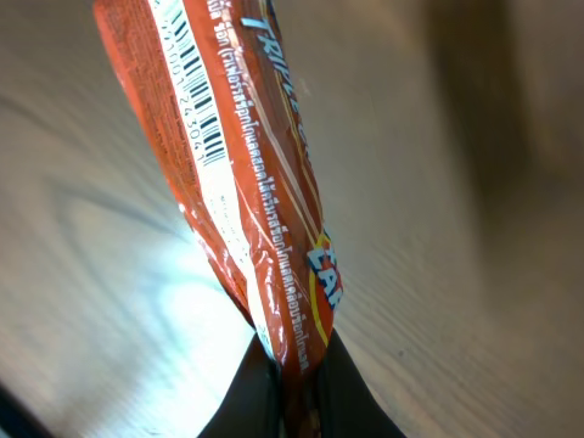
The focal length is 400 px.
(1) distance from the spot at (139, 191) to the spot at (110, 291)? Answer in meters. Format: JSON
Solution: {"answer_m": 0.078}
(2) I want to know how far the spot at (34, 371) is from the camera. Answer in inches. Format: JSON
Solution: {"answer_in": 12.1}
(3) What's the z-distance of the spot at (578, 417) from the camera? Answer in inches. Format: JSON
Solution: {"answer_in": 9.2}
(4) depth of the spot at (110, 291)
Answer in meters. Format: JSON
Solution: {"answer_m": 0.285}
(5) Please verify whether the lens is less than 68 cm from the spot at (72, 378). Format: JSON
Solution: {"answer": true}
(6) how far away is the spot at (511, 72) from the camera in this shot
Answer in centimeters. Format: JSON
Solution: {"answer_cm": 21.9}
